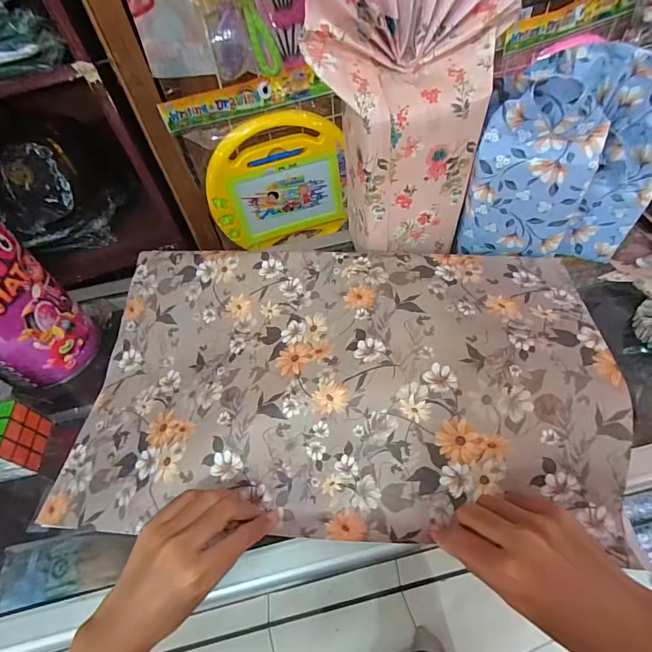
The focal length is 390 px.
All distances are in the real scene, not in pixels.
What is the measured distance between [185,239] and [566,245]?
0.649 m

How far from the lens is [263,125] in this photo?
2.112 ft

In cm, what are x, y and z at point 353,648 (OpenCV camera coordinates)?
(7.2, 85.5, 102.6)

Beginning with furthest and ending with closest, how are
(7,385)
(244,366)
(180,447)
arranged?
1. (7,385)
2. (244,366)
3. (180,447)

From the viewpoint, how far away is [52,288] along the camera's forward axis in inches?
15.66

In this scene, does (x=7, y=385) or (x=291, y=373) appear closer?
(x=291, y=373)

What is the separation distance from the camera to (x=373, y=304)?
37.7cm

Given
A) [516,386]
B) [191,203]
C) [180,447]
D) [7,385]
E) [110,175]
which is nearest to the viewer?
[516,386]

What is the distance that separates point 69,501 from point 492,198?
49.8cm

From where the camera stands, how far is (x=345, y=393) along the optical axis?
0.333 m

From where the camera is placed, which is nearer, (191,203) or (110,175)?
(191,203)

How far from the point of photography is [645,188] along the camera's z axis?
388mm

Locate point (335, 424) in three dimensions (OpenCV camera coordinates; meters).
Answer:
(0.008, 0.084, 0.332)

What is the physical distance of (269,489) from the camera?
330mm

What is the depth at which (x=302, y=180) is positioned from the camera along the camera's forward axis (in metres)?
0.714

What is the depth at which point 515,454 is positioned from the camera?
0.307 meters

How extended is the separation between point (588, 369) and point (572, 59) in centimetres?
30.2

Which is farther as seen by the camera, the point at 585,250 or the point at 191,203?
the point at 191,203

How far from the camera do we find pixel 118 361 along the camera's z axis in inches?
16.99

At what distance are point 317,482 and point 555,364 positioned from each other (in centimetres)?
22.0

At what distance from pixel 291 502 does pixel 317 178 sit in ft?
1.895

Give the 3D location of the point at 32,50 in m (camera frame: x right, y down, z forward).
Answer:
(-0.373, -0.351, 0.493)

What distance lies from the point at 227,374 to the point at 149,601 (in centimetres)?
18.6
